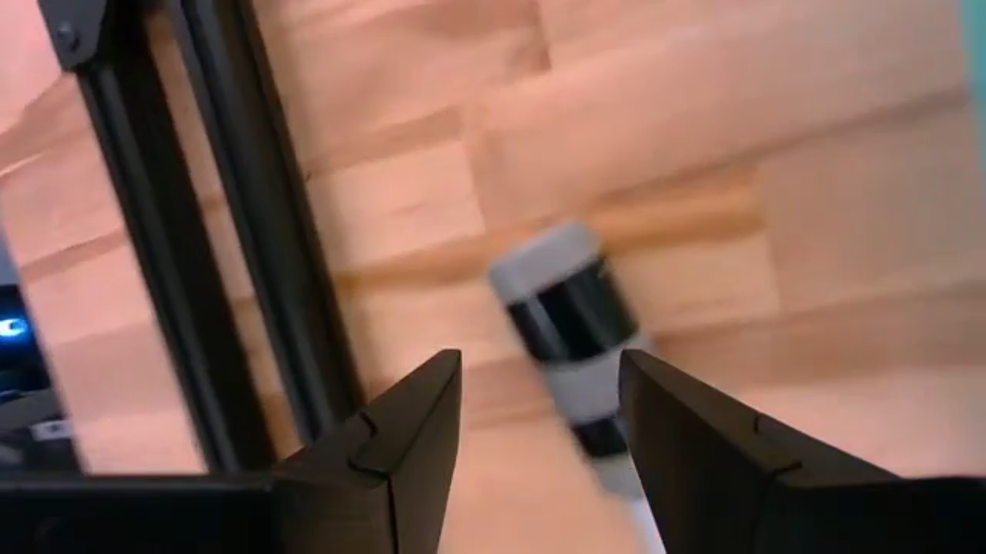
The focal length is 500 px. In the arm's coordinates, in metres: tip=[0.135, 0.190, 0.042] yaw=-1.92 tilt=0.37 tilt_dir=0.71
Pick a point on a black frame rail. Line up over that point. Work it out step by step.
Black frame rail: pixel (94, 25)
Spot straight below the gripper: (566, 338)
Offset right in the picture ≈ -0.175 m
Offset up in the picture ≈ 0.099 m
Picture right, in the arm's axes = (cos(yaw), sin(yaw)) = (cos(-1.92), sin(-1.92)) = (-0.342, -0.940)
Picture up, in the arm's axes = (-sin(yaw), cos(yaw)) = (0.940, -0.342)
Move = offset right × picture right + offset up × picture up = -0.175 × (-0.342, -0.940) + 0.099 × (0.940, -0.342) = (0.153, 0.131) m
Target = tip + move = (0.135, 0.190) + (0.153, 0.131) = (0.288, 0.321) m
Length of the move = √(0.153² + 0.131²) = 0.201 m
Lined up to begin with (within 0.02 m)? 0.201 ≥ 0.02, so no
